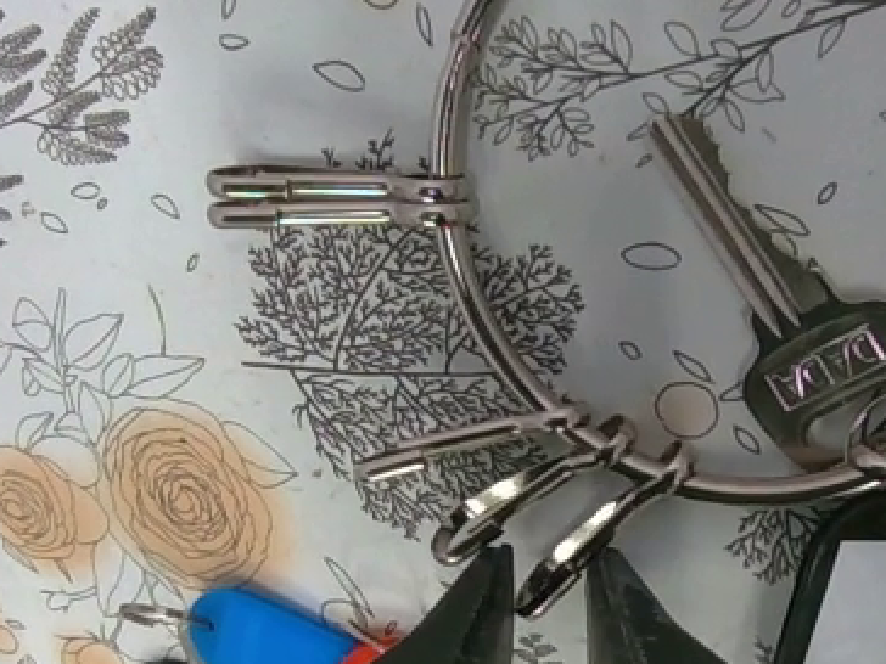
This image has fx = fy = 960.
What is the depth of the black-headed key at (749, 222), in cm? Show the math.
Real span ≈ 4.3 cm
Opposite edges: (688, 116), (855, 402)
Apparent span = sqrt((855 - 688)^2 + (402 - 116)^2) = 331 px
Distance from the camera = focal length * real span / apparent span = 960 * 4.3 / 331 = 12.5 cm
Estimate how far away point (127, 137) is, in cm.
15.1
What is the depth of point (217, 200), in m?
0.147
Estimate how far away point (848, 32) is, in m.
0.111
